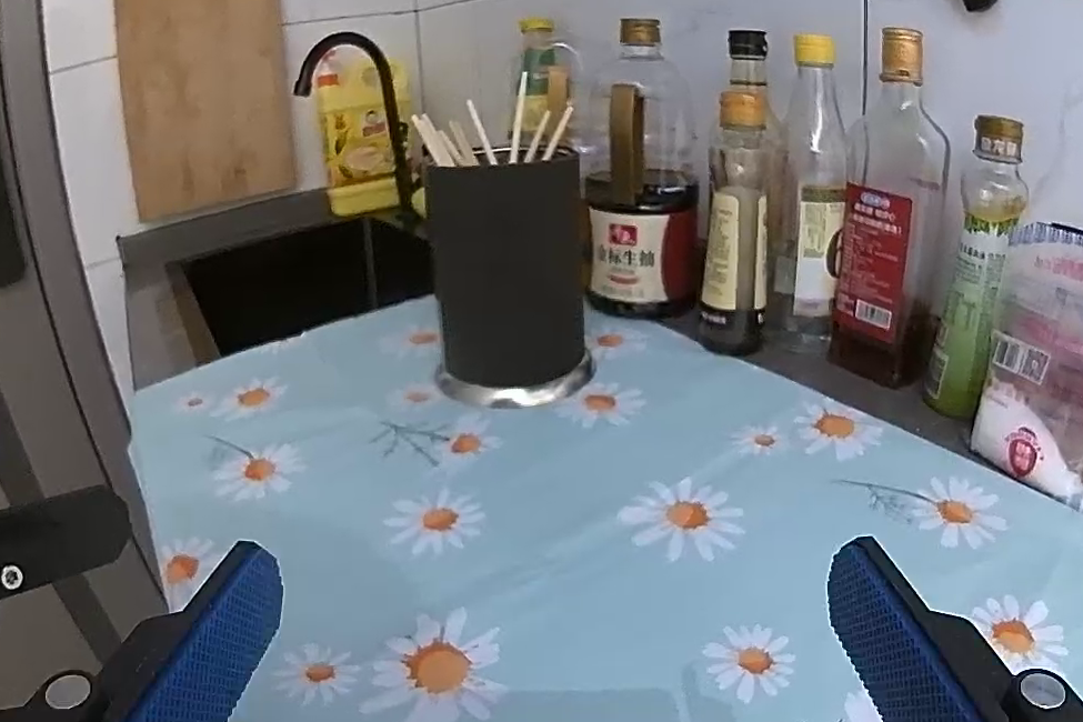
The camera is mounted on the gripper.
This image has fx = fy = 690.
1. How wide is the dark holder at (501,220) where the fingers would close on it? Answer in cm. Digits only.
9.9
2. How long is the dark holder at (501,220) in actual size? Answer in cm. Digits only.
16.4
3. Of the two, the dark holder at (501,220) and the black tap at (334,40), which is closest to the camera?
dark holder
